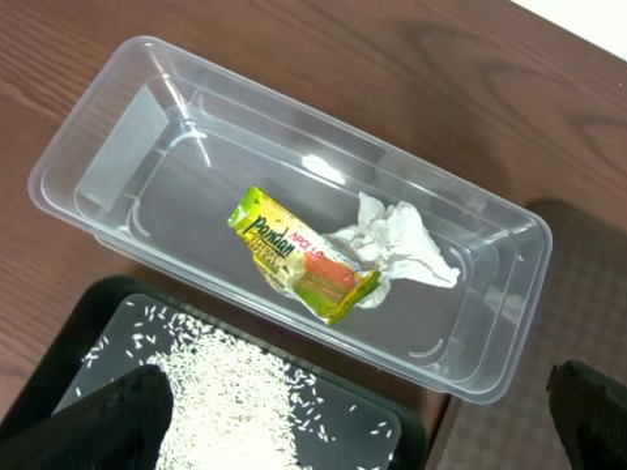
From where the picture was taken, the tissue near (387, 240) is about 339 mm away.
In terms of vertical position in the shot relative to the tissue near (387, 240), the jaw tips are further down.
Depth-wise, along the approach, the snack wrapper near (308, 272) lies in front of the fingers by 218 mm.
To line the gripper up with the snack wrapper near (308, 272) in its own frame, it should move 38 mm to the left and 102 mm down.
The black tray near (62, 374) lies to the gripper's left.
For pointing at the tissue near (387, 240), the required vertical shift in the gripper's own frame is down.
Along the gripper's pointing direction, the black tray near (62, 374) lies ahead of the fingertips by 160 mm.
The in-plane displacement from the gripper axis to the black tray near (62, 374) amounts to 216 mm to the left and 154 mm down.
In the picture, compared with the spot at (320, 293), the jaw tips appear lower.
